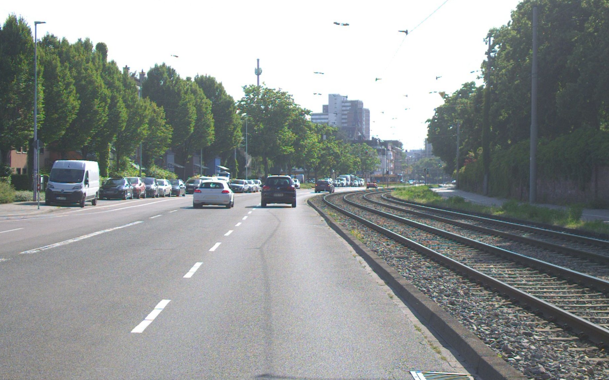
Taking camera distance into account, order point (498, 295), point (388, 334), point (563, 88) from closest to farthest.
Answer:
1. point (388, 334)
2. point (498, 295)
3. point (563, 88)

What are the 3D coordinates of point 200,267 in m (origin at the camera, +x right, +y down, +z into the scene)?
(-1.71, 1.27, 18.79)

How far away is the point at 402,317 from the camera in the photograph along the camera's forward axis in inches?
503

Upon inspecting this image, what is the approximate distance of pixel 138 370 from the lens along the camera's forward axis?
904 cm

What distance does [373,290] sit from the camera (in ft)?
51.5

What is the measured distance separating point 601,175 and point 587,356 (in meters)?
41.1

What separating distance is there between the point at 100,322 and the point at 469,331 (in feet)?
12.4

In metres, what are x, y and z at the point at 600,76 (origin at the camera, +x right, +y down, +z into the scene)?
(16.91, -6.43, 65.20)

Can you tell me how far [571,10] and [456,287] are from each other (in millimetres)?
50407

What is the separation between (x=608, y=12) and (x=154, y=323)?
4769 centimetres

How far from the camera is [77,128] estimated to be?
78.4m

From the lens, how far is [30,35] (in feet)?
214

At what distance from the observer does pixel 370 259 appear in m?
21.5

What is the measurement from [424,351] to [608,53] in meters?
45.9

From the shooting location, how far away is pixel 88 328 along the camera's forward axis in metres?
11.3

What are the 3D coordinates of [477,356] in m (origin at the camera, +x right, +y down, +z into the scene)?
(1.45, 1.39, 9.55)

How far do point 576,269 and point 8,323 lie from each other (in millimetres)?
11437

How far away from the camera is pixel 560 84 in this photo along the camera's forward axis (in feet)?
208

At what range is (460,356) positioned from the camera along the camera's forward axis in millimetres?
10112

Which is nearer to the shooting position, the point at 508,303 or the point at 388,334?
the point at 388,334

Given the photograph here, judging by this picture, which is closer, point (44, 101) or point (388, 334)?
point (388, 334)

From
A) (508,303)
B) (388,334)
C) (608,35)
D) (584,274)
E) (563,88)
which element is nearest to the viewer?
(388,334)

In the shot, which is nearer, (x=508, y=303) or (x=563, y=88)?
(x=508, y=303)
